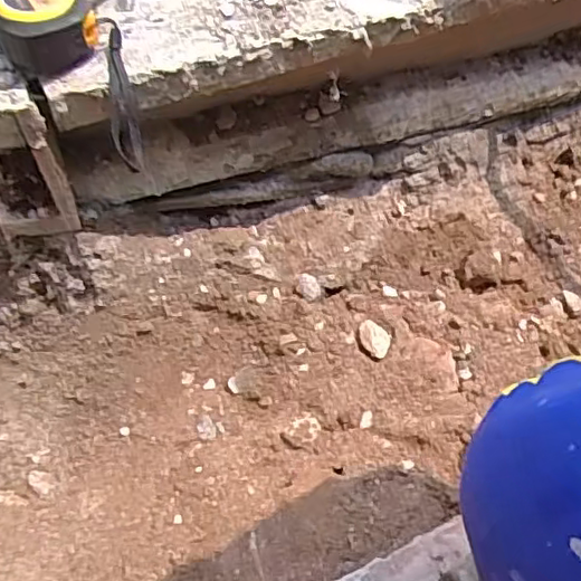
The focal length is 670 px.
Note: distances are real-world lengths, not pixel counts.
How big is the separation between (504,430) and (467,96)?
0.564m

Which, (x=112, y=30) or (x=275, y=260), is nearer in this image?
(x=112, y=30)

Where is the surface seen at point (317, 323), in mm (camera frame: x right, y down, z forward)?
(30, 35, 721)

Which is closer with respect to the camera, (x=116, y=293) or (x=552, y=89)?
(x=116, y=293)

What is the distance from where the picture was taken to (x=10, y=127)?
52.9 centimetres

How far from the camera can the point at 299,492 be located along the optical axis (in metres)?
0.635

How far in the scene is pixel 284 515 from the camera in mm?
622

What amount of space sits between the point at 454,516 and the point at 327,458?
0.130m

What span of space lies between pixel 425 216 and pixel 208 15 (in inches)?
13.69

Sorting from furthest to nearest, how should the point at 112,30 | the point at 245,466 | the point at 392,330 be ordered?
1. the point at 392,330
2. the point at 245,466
3. the point at 112,30

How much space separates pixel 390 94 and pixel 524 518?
0.582 meters

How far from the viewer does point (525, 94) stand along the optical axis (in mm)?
780

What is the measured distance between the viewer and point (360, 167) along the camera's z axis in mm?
774

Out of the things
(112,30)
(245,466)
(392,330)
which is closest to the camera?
(112,30)

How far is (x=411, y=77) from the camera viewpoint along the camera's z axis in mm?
747

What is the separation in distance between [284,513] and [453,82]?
1.637ft

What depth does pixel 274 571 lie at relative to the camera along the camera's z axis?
608 mm

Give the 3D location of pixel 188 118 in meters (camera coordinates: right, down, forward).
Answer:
(-0.102, -0.172, 0.675)

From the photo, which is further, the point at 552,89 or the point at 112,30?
the point at 552,89

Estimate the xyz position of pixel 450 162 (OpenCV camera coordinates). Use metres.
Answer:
(0.192, -0.154, 0.797)

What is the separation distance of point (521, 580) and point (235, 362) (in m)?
0.467

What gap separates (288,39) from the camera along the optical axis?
578 millimetres

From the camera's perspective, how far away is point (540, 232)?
801 millimetres
